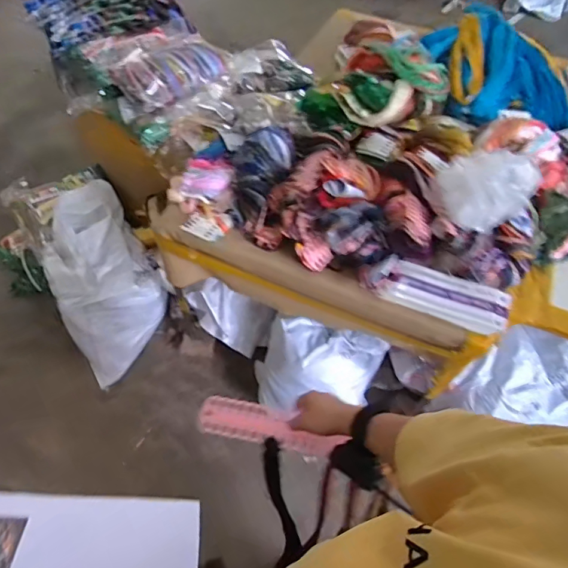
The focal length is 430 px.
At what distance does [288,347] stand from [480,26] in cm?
109.9

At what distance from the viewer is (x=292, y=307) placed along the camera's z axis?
110.0 centimetres

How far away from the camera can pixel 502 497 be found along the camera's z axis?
0.267m

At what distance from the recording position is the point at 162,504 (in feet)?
1.448

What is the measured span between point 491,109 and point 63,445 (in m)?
1.644

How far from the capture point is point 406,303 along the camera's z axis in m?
0.939

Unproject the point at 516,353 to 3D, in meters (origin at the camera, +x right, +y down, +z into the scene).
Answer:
(0.631, 0.187, 1.162)

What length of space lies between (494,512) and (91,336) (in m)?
1.364

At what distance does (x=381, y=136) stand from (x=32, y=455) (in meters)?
1.393

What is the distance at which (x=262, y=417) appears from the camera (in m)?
0.674

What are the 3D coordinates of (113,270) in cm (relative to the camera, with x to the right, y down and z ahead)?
(-53.5, -4.2, 134.5)

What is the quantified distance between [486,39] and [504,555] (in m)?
1.402

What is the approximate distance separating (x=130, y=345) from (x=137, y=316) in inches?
4.71

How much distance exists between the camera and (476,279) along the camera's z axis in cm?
90.9

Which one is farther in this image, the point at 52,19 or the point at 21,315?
the point at 21,315

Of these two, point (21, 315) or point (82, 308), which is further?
point (21, 315)

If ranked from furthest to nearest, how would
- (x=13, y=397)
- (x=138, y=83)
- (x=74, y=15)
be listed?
(x=13, y=397) > (x=74, y=15) > (x=138, y=83)

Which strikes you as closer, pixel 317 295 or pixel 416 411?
pixel 317 295

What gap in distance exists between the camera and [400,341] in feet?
3.315

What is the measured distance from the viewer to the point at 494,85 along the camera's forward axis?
1256 mm

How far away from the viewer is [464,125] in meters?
1.234

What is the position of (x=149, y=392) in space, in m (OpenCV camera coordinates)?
(-0.472, 0.381, 1.507)

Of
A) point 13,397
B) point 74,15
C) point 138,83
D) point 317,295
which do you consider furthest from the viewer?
point 13,397
